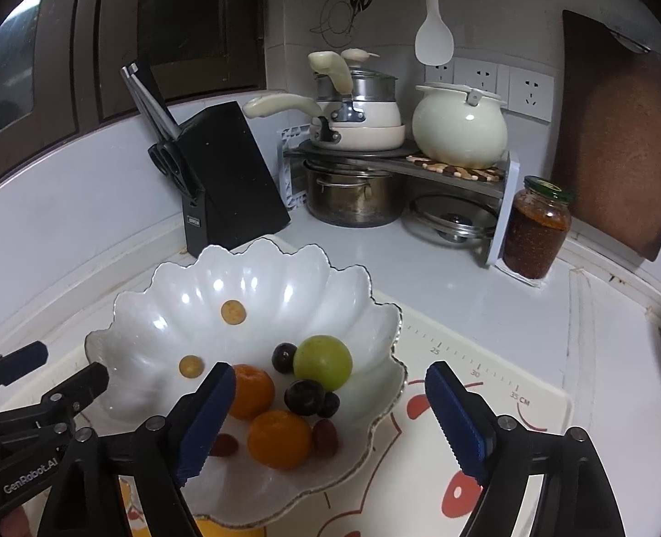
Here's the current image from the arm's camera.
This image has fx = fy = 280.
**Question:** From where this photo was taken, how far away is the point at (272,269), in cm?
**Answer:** approximately 30.5 centimetres

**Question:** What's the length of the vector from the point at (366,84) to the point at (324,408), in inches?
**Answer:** approximately 17.5 inches

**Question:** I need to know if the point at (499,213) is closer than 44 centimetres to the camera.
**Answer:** yes

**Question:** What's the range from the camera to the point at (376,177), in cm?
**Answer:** approximately 43.8 centimetres

